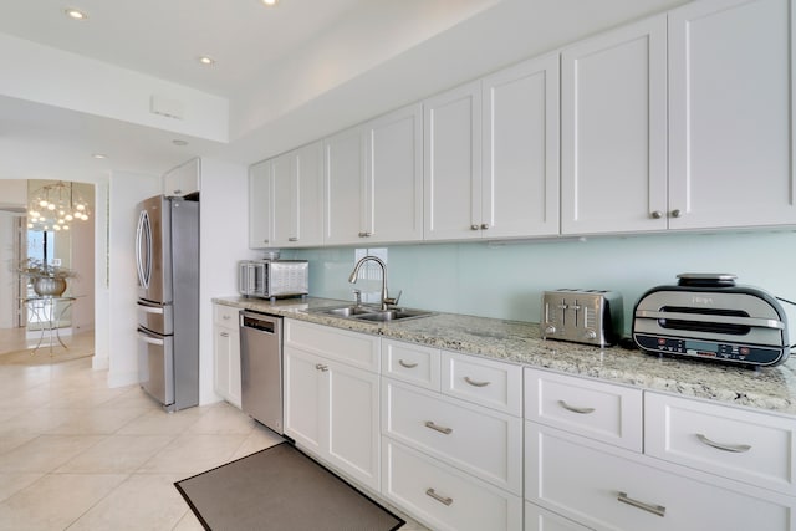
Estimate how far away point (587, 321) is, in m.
1.483
